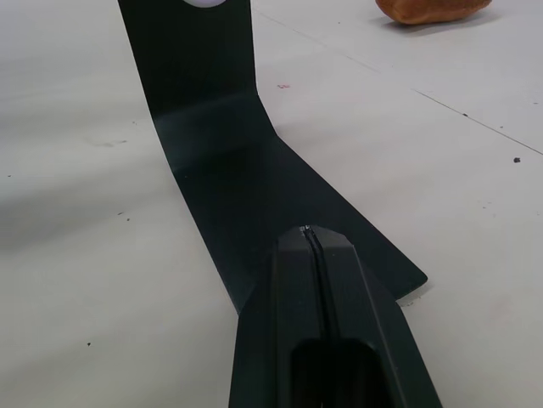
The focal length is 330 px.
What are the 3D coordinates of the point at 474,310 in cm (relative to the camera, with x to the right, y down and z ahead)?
(6.2, 3.3, 10.1)

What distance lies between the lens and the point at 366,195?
14.1 cm

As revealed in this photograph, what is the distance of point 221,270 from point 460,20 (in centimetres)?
33.6

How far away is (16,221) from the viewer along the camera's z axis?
0.436 feet

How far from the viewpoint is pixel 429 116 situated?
0.185m

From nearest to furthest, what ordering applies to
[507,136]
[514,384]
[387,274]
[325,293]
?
[325,293]
[514,384]
[387,274]
[507,136]

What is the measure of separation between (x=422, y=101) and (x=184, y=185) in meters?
0.148

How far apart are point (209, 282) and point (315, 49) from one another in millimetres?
217

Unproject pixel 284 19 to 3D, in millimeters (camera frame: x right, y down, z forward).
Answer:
(13, -176, 317)

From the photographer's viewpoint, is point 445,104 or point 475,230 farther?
point 445,104

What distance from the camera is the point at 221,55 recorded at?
0.471 feet

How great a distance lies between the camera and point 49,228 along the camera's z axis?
0.426 feet

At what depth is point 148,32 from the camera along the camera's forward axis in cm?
12.4

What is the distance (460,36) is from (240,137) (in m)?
0.240

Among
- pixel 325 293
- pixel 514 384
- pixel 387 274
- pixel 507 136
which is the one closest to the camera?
pixel 325 293

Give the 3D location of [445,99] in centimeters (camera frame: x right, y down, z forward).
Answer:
(10.5, -6.2, 19.9)

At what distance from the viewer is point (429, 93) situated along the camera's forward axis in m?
0.205

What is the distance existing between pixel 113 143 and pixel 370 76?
0.548 ft

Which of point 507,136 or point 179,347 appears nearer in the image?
point 179,347

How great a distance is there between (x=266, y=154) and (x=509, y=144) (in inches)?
4.78

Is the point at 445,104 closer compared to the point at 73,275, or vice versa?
the point at 73,275

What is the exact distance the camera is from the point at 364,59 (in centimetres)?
24.6

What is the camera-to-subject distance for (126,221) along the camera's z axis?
5.21 inches
